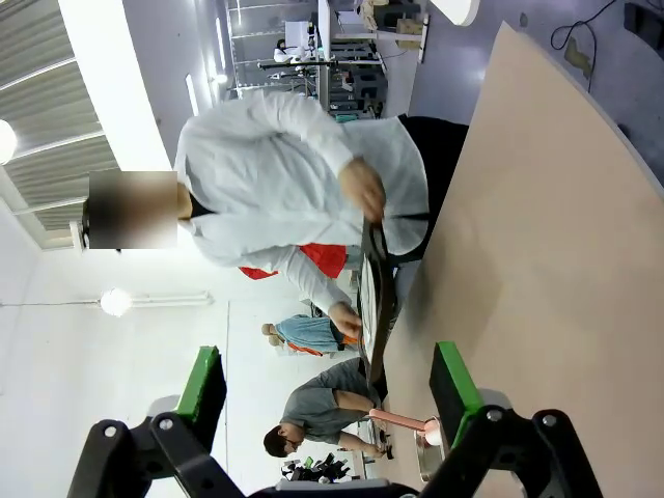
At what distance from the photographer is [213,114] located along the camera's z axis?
32.30 inches

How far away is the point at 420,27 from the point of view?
8.350 ft

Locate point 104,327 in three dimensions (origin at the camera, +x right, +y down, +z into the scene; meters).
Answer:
(-3.423, 1.089, 4.846)

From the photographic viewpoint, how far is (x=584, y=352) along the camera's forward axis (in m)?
0.306

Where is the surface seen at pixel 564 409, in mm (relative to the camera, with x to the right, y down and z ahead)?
(252, 168, 329)

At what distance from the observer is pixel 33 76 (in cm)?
248.2

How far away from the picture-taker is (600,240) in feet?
0.932

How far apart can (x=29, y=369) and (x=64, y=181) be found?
94.84 inches

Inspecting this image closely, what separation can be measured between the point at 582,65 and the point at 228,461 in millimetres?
5652

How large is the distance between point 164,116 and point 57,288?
3278 mm

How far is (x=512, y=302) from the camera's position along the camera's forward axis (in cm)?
45.4

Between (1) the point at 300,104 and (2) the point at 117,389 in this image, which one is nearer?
(1) the point at 300,104

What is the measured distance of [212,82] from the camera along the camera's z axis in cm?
398.6

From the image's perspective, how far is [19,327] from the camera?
354.2 cm

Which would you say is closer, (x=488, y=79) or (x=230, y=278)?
(x=488, y=79)

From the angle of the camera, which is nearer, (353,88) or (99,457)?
(99,457)

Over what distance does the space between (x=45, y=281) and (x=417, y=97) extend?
210.64 inches

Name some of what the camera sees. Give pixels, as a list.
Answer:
- tray [378, 312]
